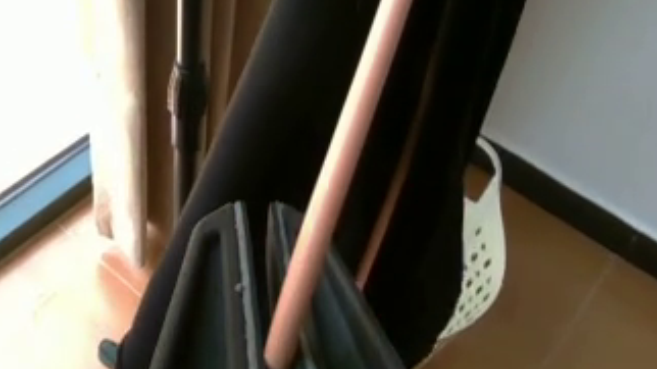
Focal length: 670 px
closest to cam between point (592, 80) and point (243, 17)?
point (243, 17)
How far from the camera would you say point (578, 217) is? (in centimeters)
around 168 cm
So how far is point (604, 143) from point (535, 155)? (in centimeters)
around 16 cm
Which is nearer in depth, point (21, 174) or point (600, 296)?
point (21, 174)
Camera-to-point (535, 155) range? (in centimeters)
around 169 cm
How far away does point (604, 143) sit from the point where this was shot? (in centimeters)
around 157 cm
